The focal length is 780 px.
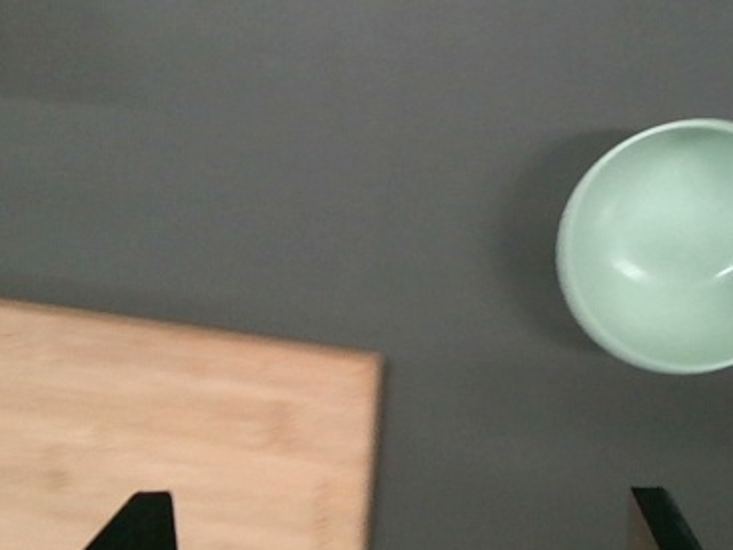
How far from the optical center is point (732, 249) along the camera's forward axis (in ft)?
1.376

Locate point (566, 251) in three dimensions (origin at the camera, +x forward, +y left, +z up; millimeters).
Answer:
(409, -108, 13)

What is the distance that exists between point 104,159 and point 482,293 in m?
0.250

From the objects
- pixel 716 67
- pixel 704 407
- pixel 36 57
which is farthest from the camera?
pixel 36 57

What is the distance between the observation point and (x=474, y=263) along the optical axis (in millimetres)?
469

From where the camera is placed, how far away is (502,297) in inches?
18.54

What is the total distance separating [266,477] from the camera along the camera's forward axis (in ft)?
1.718

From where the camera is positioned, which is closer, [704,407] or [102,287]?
[704,407]

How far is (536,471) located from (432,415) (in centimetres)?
7.6

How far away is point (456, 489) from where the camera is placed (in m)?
0.511

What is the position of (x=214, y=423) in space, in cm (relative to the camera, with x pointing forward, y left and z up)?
(52.1, 9.7, -9.6)

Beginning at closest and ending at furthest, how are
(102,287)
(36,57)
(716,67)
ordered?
1. (716,67)
2. (36,57)
3. (102,287)

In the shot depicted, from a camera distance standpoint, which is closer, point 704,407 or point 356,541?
point 704,407

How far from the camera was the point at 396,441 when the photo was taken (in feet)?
1.676

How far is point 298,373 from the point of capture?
0.499 meters

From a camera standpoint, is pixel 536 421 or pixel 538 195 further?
pixel 536 421

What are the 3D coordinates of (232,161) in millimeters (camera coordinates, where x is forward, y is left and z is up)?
(485, 81, 70)

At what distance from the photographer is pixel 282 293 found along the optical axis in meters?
0.501

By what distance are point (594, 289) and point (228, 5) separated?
269 mm

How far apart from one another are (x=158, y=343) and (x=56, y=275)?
8.4cm

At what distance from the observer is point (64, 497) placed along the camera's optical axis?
1.844 feet

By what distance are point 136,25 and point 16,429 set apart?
0.929 feet

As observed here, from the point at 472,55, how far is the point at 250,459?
0.294 metres
